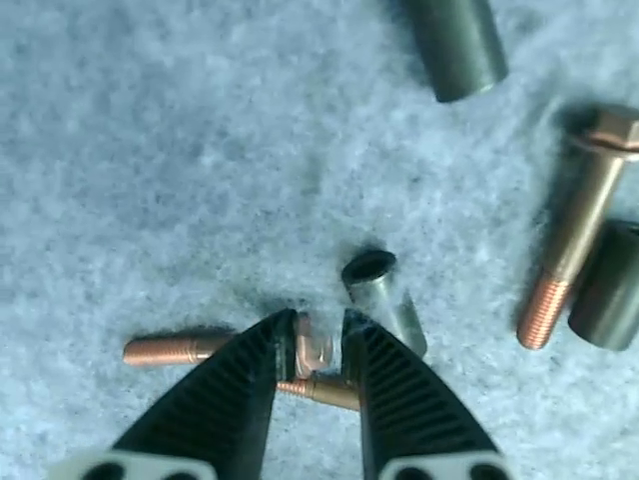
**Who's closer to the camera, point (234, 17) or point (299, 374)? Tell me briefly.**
Should be point (234, 17).

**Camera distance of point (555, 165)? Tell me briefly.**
About 4.9 in from the camera.

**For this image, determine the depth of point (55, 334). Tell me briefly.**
6.4 in or so.

